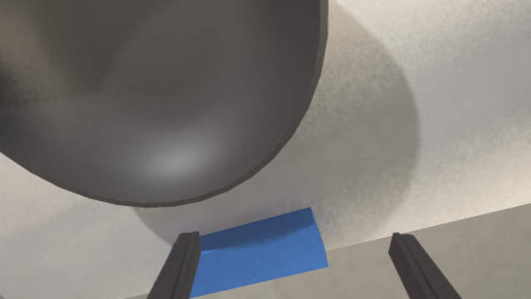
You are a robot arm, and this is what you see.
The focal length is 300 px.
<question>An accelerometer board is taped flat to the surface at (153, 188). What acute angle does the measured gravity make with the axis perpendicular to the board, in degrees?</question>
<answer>63</answer>
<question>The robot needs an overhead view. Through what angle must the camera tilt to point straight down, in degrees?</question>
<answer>26</answer>
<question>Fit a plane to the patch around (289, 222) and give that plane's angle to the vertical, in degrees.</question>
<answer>0</answer>
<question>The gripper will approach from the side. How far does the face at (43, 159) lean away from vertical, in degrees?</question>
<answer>24</answer>
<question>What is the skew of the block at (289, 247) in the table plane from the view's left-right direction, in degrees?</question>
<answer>19</answer>
